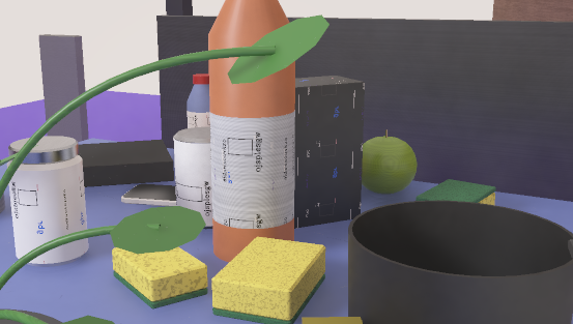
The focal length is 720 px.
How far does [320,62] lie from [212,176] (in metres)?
0.631

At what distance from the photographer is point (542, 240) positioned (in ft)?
1.982

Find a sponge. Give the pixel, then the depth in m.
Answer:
[269, 282], 0.618 m

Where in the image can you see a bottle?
[250, 121]

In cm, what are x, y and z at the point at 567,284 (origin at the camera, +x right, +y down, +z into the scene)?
(19.2, 8.4, 51.3)

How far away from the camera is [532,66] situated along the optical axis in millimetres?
1169

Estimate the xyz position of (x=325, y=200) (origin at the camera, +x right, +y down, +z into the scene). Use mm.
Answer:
(46, 46, 864)

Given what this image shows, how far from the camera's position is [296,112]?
819 mm

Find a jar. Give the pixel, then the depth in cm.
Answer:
(49, 200), 71.0 cm

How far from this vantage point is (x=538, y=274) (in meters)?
0.492

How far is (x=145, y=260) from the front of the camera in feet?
2.213

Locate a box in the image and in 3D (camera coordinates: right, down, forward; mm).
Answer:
[327, 149], at (48, -14, 849)

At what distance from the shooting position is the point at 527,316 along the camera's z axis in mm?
498

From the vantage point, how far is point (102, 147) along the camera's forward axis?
1.121 metres

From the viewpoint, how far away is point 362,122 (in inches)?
33.91
